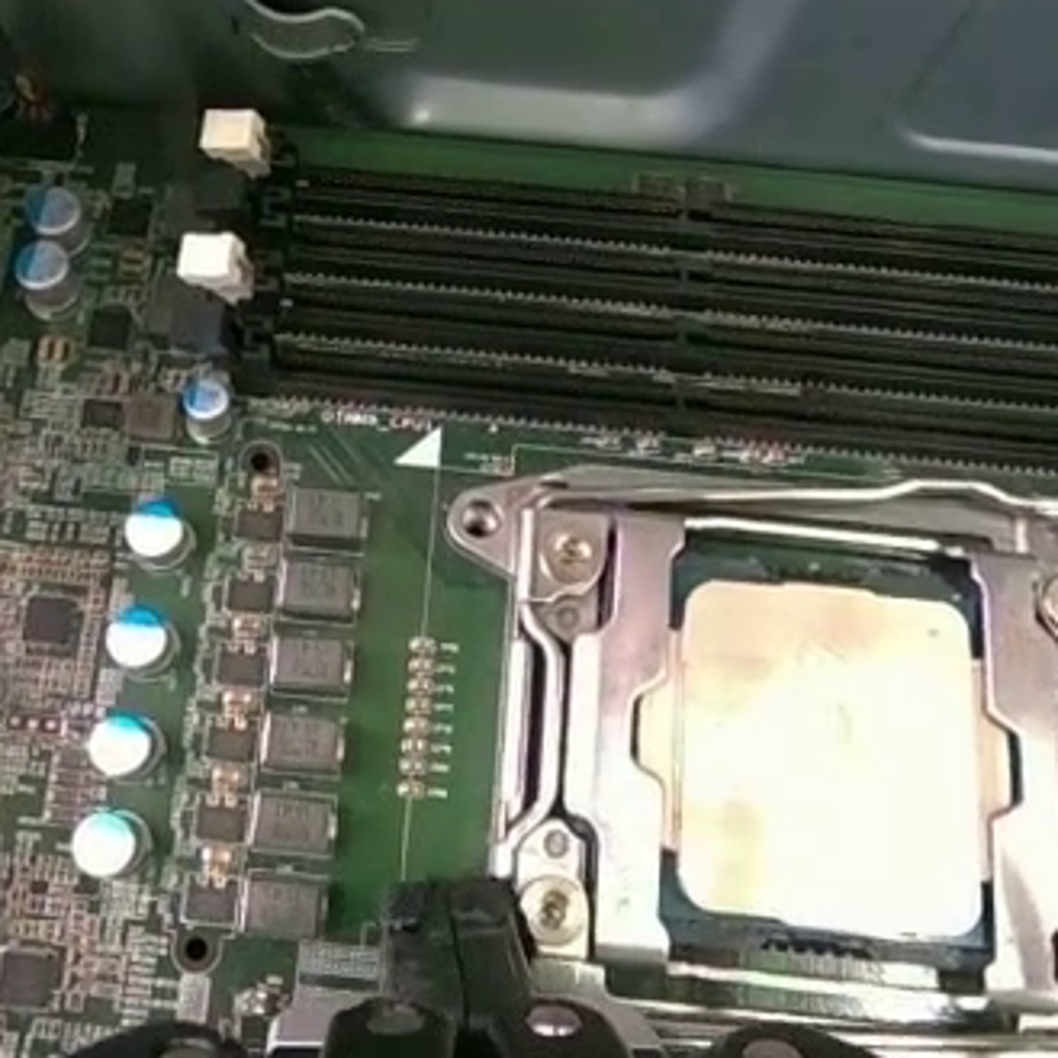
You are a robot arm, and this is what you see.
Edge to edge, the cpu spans 1.7 inches.
